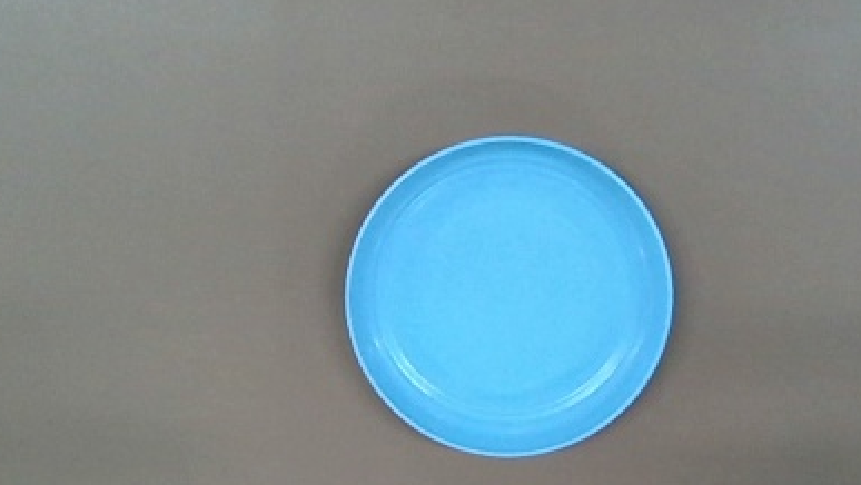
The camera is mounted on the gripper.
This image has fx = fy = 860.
### Set the gripper width for the blue plate: how wide is it in centimetres?
~19.8cm

